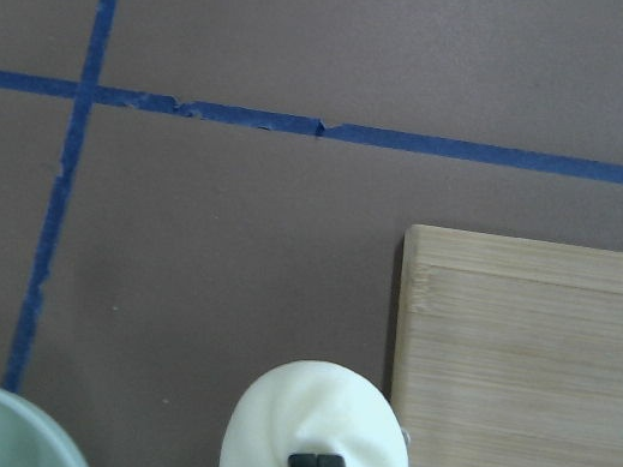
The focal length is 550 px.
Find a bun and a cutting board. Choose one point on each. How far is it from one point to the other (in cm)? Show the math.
Bun: pixel (304, 417), depth: about 17.5 cm
Cutting board: pixel (532, 347), depth: about 25.3 cm
Offset across the image: about 10.9 cm
Depth offset = 25.3 - 17.5 = 7.8 cm
Straight-line distance = sqrt(offset across the image^2 + depth offset^2) = sqrt(10.9^2 + 7.8^2) = 13.4 cm
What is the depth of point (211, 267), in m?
0.279
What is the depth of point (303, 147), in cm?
29.3
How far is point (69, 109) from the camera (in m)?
0.299
